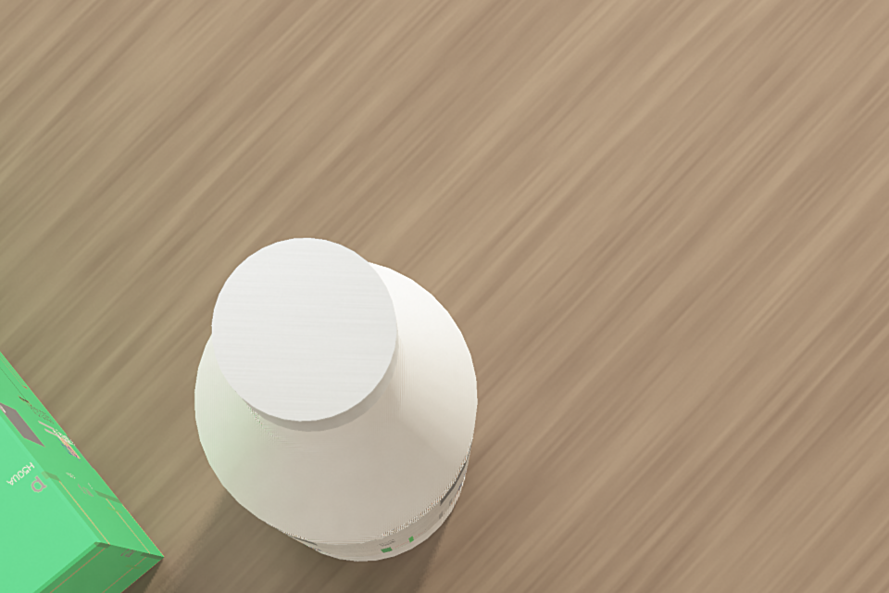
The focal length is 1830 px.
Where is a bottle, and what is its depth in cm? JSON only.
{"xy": [336, 400], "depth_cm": 29.4}
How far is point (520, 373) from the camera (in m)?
0.528
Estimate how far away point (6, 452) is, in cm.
42.3
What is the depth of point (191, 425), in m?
0.525
